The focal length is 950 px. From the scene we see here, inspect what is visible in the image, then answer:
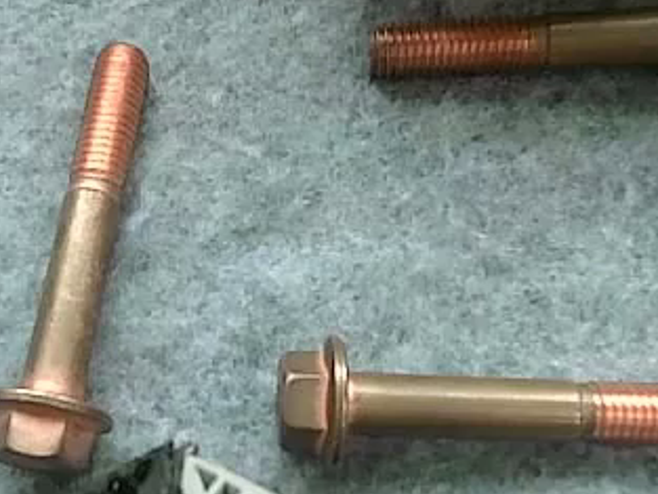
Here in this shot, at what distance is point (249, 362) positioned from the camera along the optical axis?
0.508 feet

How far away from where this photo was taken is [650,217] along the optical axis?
0.548 feet

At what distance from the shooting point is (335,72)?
0.174 meters

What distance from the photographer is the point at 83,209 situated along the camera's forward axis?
15.3 centimetres

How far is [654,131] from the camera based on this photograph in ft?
0.567

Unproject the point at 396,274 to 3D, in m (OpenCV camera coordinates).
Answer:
(0.011, 0.005, 0.161)

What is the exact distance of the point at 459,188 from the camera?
167 millimetres

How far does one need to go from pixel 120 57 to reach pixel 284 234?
0.042 m

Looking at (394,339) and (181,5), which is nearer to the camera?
(394,339)

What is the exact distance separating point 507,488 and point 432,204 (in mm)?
49

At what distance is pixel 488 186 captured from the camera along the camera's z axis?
0.550ft

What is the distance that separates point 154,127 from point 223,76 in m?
0.016

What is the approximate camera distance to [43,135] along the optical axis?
0.167m

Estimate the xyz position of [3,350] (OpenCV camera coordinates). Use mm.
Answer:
(-54, 17, 153)

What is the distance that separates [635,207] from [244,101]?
7.0cm

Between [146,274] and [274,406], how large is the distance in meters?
0.032

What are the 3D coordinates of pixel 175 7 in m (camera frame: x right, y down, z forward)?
(-0.028, -0.044, 0.177)

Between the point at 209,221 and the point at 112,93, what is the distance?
1.08 inches

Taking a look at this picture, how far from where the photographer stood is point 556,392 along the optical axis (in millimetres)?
147

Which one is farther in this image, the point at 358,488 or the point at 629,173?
the point at 629,173

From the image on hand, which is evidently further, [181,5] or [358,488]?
[181,5]
